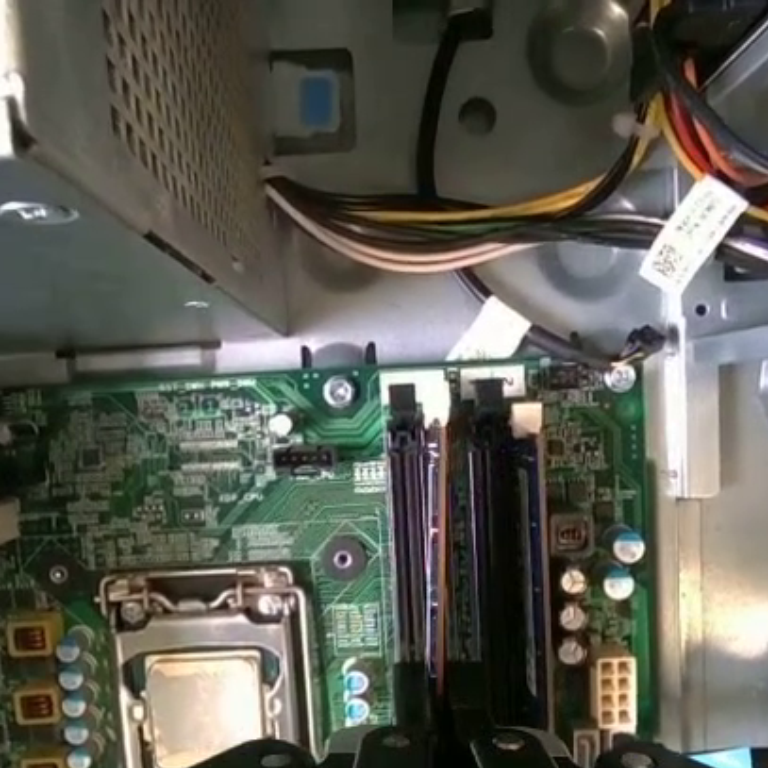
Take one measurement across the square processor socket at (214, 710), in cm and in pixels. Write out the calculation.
True size ~ 3.1 cm
Edges: (148, 715), (265, 707)
Apparent size = sqrt((265 - 148)**2 + (715 - 707)**2) = 117 px
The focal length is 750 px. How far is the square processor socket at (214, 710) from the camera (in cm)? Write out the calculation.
Depth = focal length * true size / apparent size = 750 * 3.1 / 117 = 19.9 cm
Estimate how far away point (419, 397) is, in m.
0.176
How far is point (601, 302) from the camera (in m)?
0.201
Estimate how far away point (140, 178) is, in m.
0.074
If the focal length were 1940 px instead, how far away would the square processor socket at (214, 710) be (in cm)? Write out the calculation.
Depth = focal length * true size / apparent size = 1940 * 3.1 / 117 = 51.4 cm
